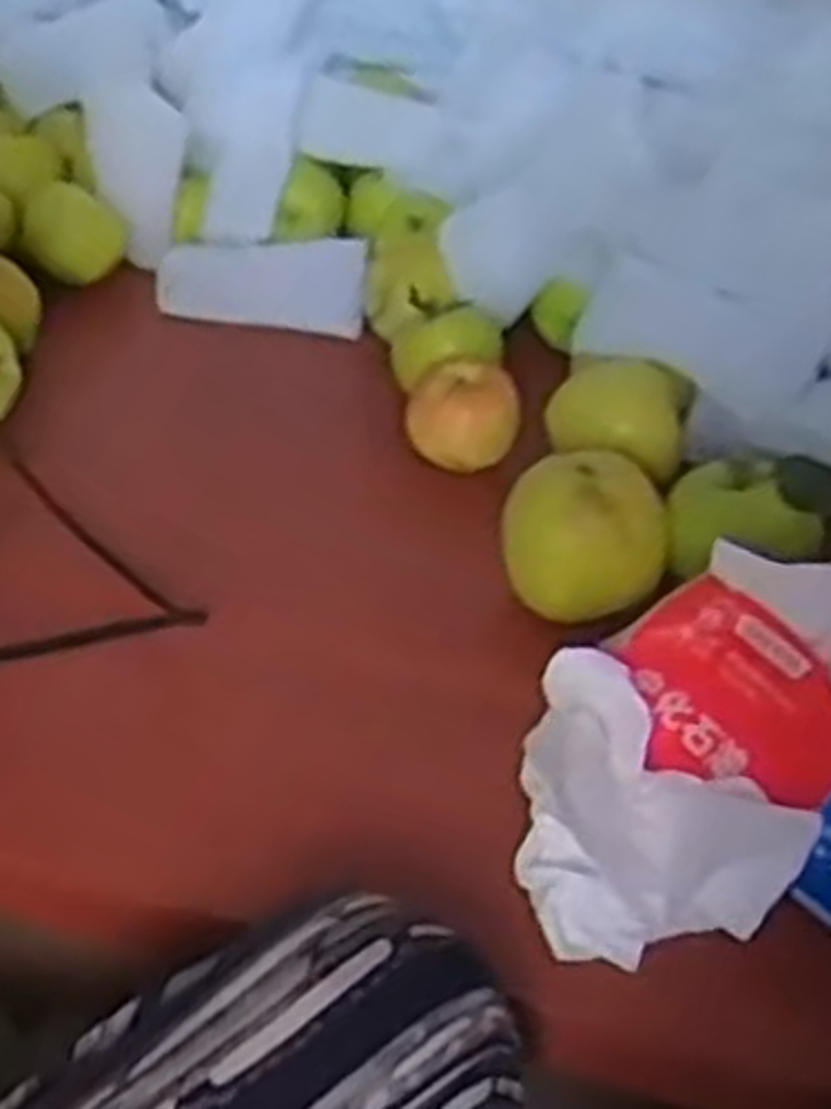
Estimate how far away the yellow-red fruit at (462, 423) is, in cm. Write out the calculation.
Endpoints: (403, 416), (521, 416)
Actual size ≈ 5.7 cm
Apparent size = 521 - 403 = 118 px
Focal length ≈ 1470 px
Distance from the camera = focal length × actual size / apparent size = 1470 × 5.7 / 118 = 71.0 cm
